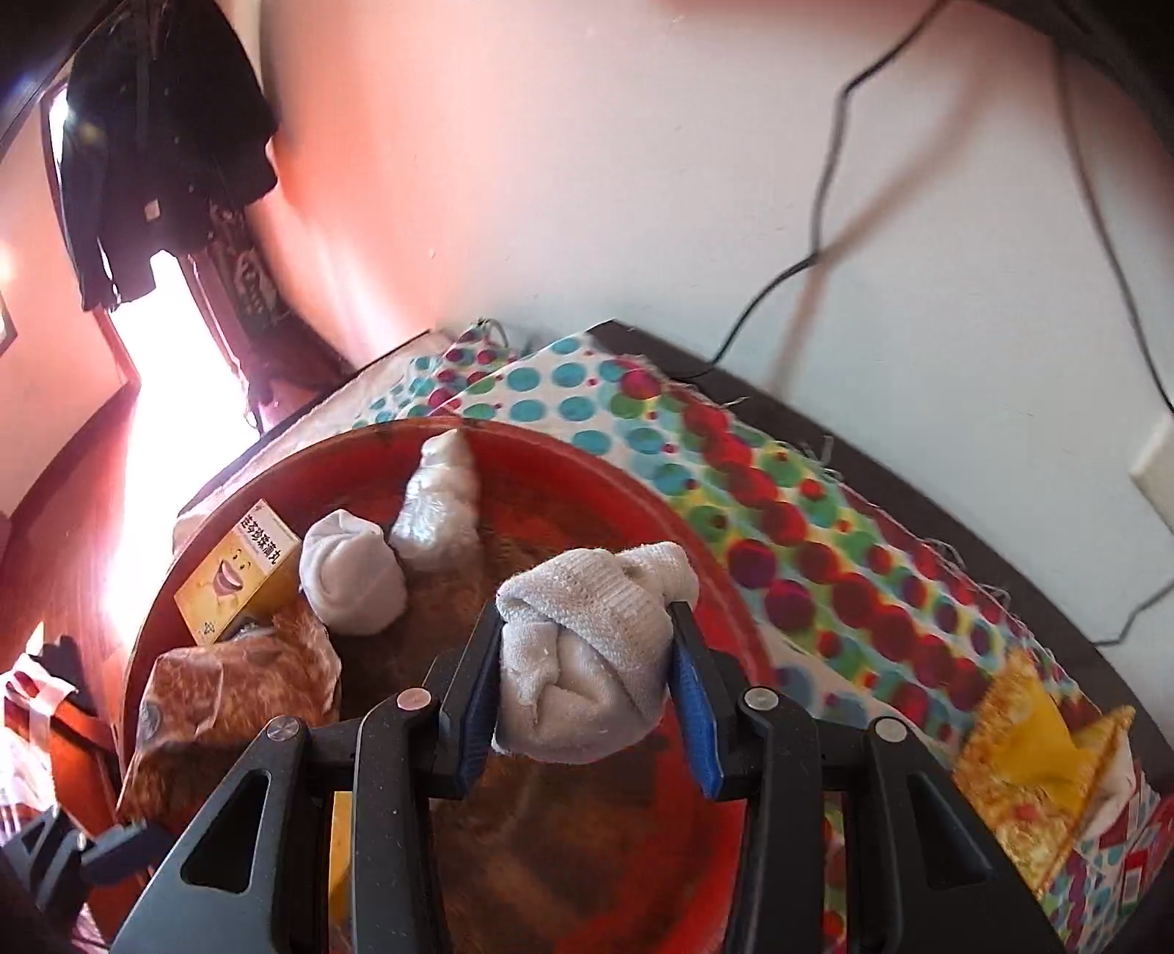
is the rolled white sock thinner than 2 cm across
Answer yes or no.
=> no
